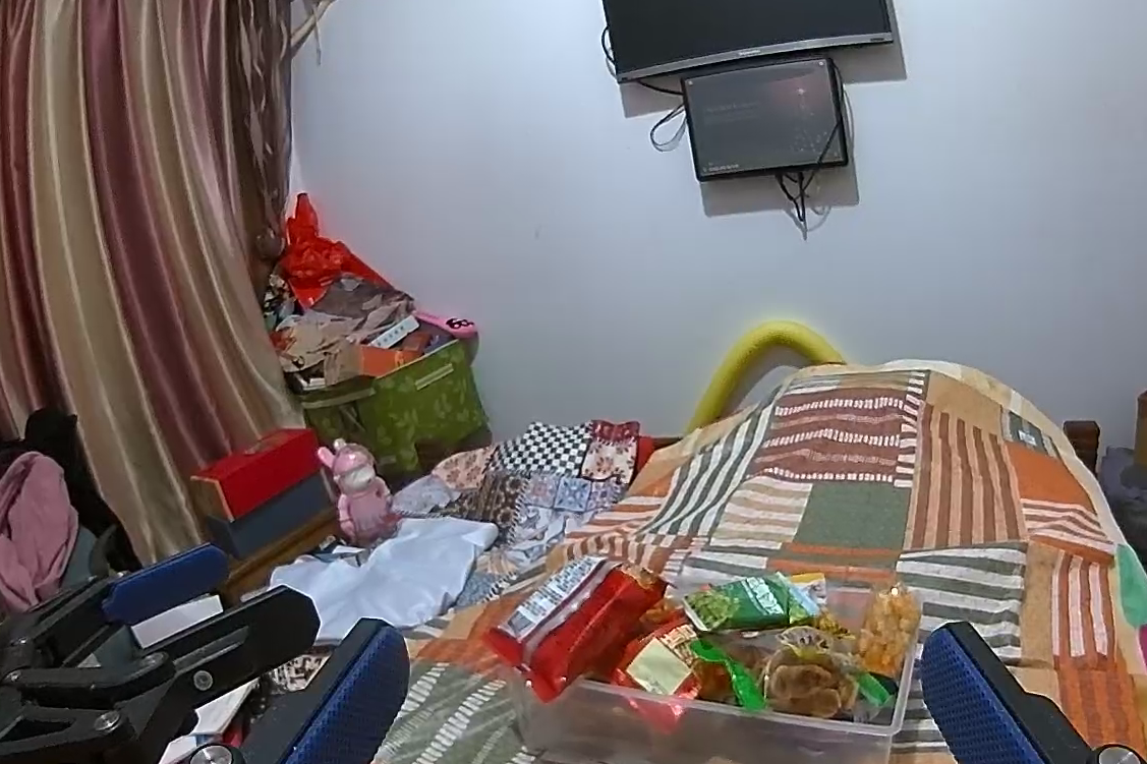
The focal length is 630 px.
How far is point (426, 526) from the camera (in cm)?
113.8
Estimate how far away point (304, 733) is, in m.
0.075
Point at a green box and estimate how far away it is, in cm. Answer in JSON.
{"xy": [426, 400], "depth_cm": 178.9}
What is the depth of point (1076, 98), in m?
1.140
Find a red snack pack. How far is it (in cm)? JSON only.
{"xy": [574, 625], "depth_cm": 38.3}
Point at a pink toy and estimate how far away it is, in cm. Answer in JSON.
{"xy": [364, 495], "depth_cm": 117.9}
